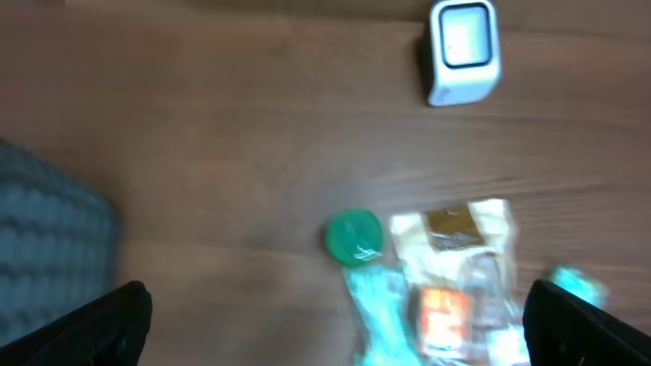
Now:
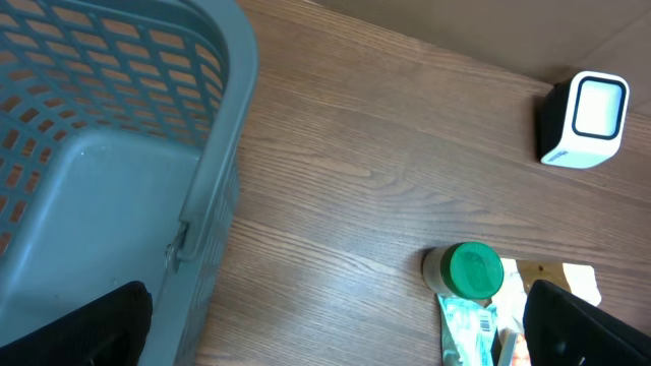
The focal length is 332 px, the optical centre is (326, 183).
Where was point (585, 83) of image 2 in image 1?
[445, 14]
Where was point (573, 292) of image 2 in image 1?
[486, 230]
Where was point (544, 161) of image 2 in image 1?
[434, 103]
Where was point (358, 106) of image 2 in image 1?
[231, 98]
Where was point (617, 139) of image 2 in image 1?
[494, 62]
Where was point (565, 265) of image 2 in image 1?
[471, 204]
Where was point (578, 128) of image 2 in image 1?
[450, 62]
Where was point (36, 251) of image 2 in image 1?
out of view
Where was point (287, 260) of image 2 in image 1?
[183, 271]
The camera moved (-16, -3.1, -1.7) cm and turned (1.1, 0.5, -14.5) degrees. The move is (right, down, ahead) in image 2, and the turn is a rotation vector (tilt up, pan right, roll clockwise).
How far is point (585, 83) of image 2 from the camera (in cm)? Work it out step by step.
Same point in image 1: (445, 14)
Lens distortion: small
With the camera's turn undone = (445, 14) rotated by (-1.1, -0.5, 14.5) degrees = (478, 57)
Parallax in x = 478 - 585 = -107 px
Pixels from centre = 478 - 326 = 152 px
Depth = (focal length * move right - pixels from centre * move ahead) / parallax = (332 * (-16) - 152 * (-1.7)) / (-107) = (-5312 - (-258.4)) / (-107) = -5053.6 / (-107) = 47.2 cm
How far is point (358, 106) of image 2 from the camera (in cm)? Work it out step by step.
Same point in image 1: (231, 98)
Lens distortion: small
With the camera's turn undone = (231, 98) rotated by (-1.1, -0.5, 14.5) degrees = (252, 83)
Parallax in x = 252 - 358 = -106 px
Pixels from centre = 252 - 326 = -74 px
Depth = (focal length * move right - pixels from centre * move ahead) / parallax = (332 * (-16) - (-74) * (-1.7)) / (-106) = (-5312 - 125.8) / (-106) = -5437.8 / (-106) = 51.3 cm
